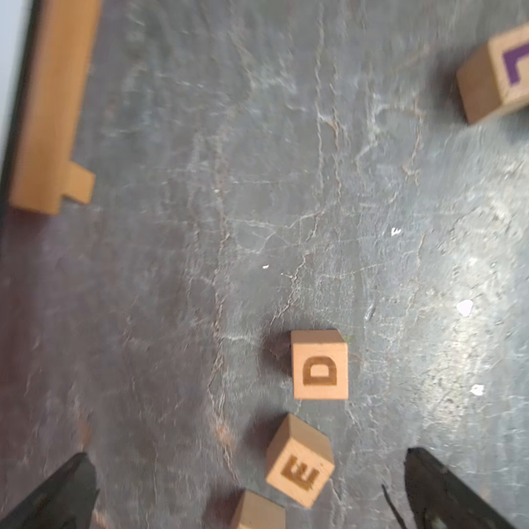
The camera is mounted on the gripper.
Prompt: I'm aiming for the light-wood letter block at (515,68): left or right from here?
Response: right

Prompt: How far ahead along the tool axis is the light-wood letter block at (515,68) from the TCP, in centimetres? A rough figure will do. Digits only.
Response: 12

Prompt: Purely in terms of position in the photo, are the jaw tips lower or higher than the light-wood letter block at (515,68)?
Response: lower

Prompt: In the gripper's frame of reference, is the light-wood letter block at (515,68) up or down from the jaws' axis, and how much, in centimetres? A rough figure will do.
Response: 10 up

